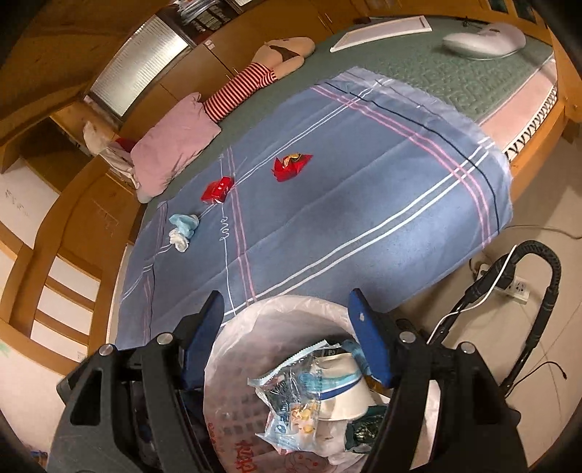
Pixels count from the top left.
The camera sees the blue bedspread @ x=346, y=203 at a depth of 0.293 m.
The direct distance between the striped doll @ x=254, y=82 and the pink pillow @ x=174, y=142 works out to 0.493 m.
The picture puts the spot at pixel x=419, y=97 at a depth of 0.307 m.
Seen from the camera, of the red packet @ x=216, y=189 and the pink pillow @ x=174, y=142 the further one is the pink pillow.
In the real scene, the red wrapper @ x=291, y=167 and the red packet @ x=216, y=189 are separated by 0.209 m, point to point.
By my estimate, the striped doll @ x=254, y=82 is 0.923 m from the camera.
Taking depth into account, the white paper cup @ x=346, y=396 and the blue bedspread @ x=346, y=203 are 0.239 m apart.
